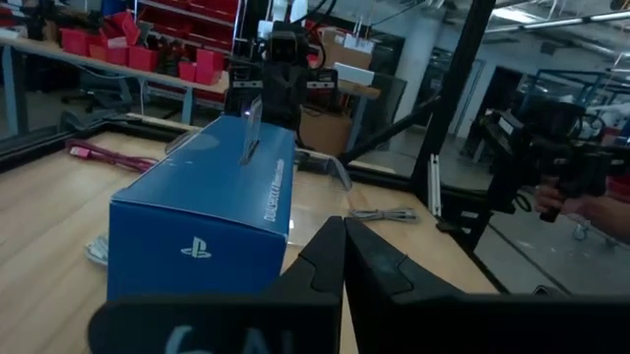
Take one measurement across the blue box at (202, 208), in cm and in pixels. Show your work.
True span ≈ 6.8 cm
Opposite edges: (110, 205), (290, 212)
Span in the image = √((290 - 110)² + (212 - 205)²) = 180 px
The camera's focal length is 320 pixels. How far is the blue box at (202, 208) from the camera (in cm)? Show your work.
Distance from the camera = focal length · true span / span in the image = 320 · 6.8 / 180 = 12.1 cm
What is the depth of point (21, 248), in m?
0.327
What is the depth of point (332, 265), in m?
0.071
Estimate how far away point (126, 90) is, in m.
2.987
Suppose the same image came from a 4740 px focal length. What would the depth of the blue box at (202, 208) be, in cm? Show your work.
Distance from the camera = focal length · true span / span in the image = 4740 · 6.8 / 180 = 179.1 cm
